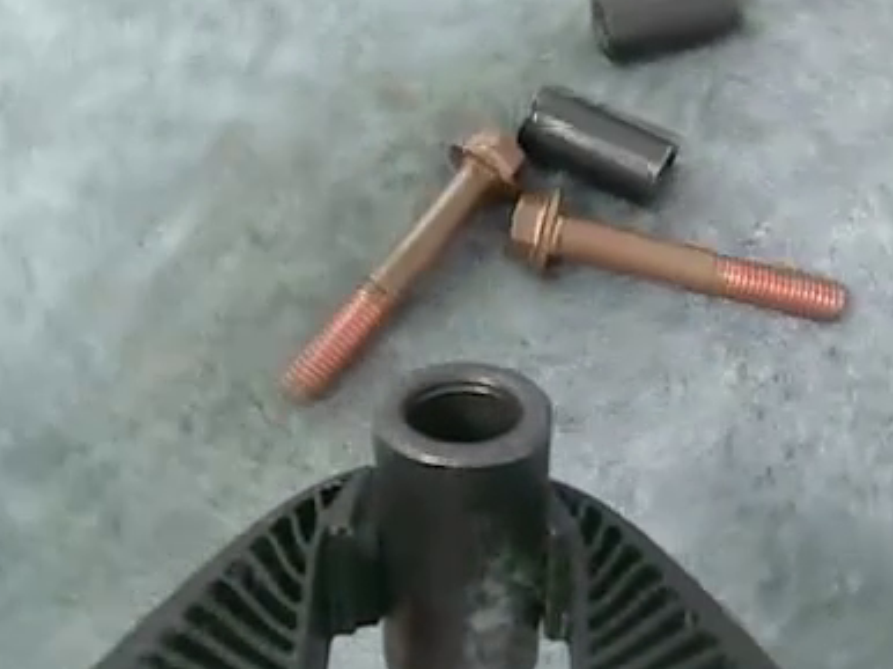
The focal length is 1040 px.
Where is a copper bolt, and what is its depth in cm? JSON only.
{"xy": [542, 232], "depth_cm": 22.6}
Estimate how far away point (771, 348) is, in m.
0.233
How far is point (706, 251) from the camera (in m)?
0.232
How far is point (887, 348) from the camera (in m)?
0.232
